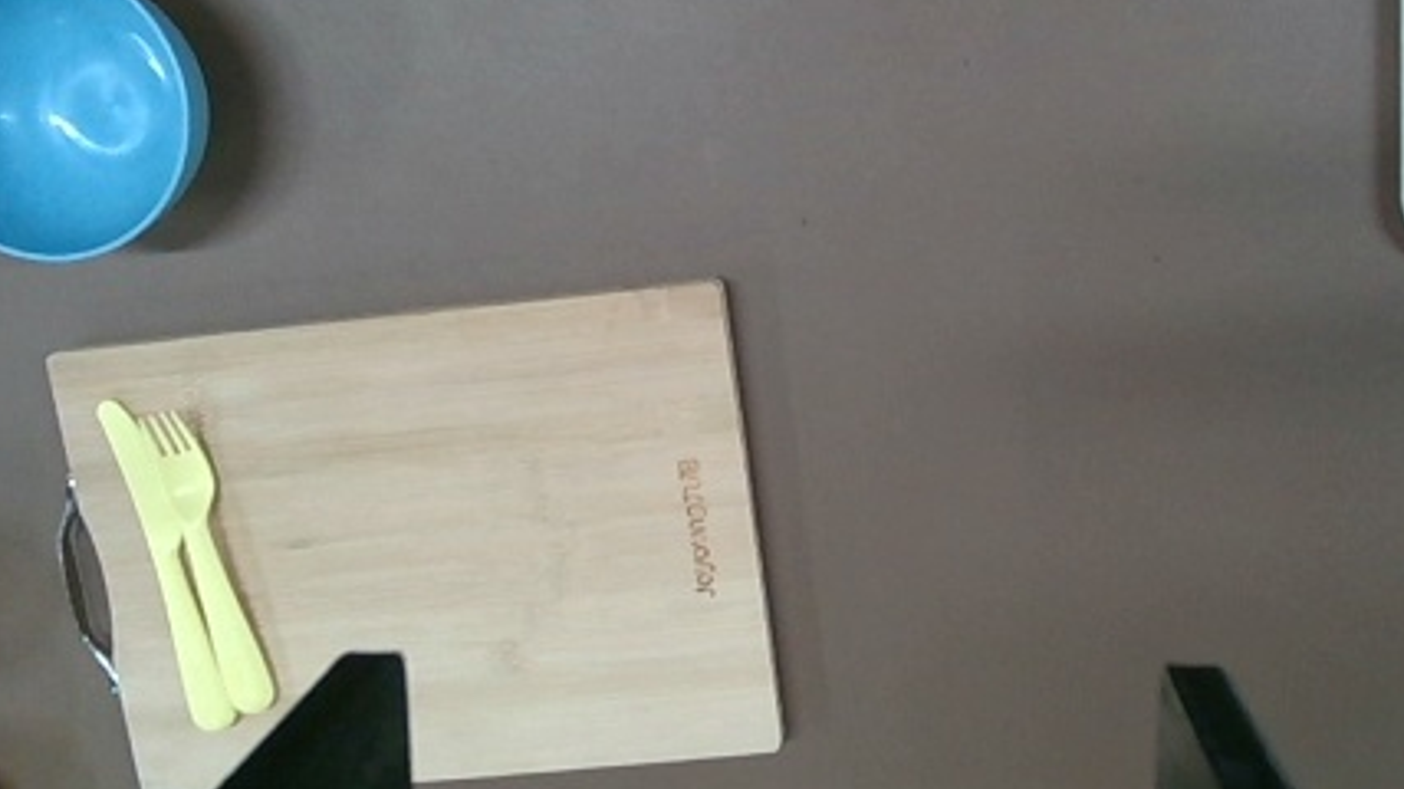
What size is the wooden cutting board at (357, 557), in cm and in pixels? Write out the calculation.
Real size ≈ 32.2 cm
Opposite edges: (106, 585), (749, 515)
Size in pixels = √((749 − 106)² + (585 − 515)²) = 647 px
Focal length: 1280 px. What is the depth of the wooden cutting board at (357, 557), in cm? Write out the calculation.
Depth = focal length × real size ÷ size in pixels = 1280 × 32.2 ÷ 647 = 63.7 cm
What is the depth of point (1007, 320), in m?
0.612
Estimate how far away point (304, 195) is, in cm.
60.9
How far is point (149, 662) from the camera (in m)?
0.631
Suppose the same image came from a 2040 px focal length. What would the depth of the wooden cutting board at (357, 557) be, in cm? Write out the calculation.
Depth = focal length × real size ÷ size in pixels = 2040 × 32.2 ÷ 647 = 101.5 cm
